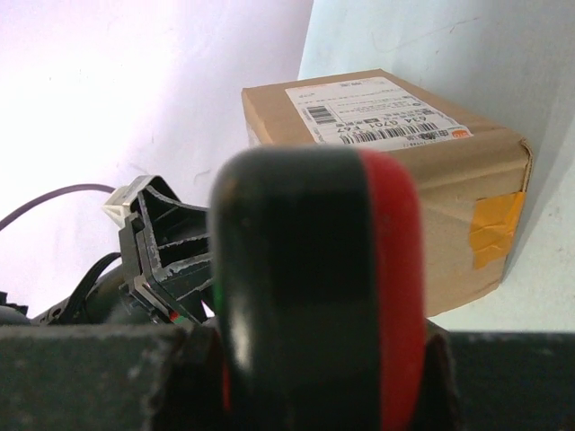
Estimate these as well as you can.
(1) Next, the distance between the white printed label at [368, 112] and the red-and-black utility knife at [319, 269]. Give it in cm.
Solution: 18.0 cm.
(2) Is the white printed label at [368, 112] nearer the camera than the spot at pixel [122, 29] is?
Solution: Yep.
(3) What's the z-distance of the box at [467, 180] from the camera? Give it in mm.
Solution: 174 mm.
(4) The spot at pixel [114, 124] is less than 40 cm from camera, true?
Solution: Nope.
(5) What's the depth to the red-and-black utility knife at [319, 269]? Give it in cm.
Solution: 4.3 cm.
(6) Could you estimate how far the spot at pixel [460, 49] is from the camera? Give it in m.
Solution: 0.281 m.
